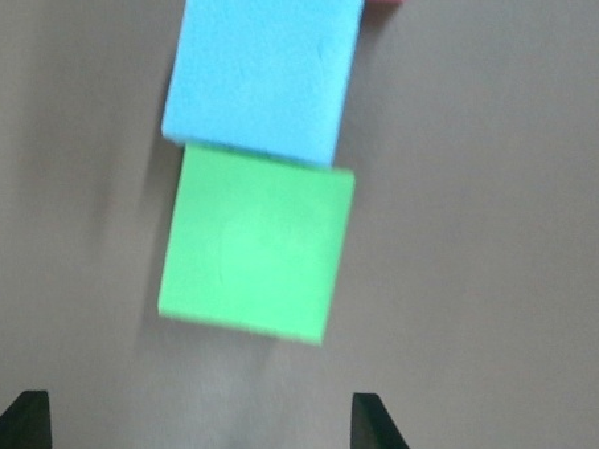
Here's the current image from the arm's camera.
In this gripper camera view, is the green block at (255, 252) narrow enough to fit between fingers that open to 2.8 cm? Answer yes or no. no
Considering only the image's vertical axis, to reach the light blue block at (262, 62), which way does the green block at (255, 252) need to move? up
